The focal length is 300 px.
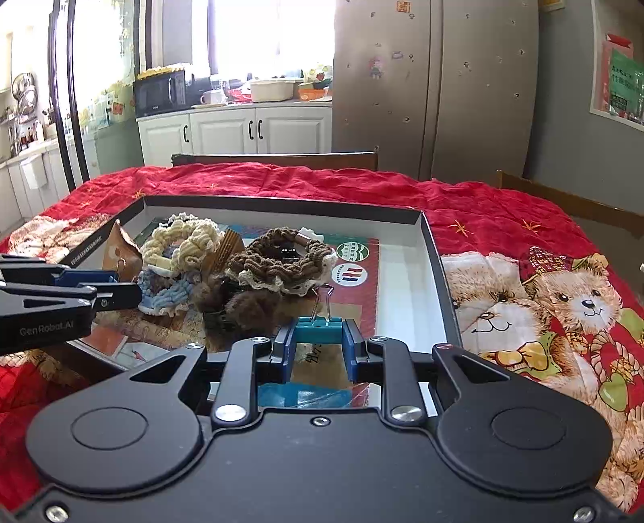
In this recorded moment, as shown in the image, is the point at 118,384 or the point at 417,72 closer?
the point at 118,384

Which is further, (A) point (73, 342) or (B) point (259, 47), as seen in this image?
(B) point (259, 47)

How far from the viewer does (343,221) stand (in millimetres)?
290

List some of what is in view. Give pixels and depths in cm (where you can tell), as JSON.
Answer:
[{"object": "teal binder clip", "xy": [319, 327], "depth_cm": 12.4}, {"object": "brown scrunchie", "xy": [282, 258]}]

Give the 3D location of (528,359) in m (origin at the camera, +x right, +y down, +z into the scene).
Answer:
(0.148, 0.075, 0.166)

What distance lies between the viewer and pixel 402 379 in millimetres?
70

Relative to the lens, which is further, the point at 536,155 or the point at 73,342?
the point at 536,155

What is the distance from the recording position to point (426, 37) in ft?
3.012

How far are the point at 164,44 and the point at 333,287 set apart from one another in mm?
2470

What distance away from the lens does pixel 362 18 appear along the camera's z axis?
91.6cm

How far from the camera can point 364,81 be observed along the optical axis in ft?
3.503

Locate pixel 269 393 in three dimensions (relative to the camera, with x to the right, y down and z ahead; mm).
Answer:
(-28, 79, 153)

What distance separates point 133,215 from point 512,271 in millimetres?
411

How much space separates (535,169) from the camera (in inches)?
43.22

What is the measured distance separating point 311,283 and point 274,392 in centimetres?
6.7

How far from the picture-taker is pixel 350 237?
0.289 m

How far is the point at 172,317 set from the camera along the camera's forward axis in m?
0.199

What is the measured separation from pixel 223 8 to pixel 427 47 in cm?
160.5
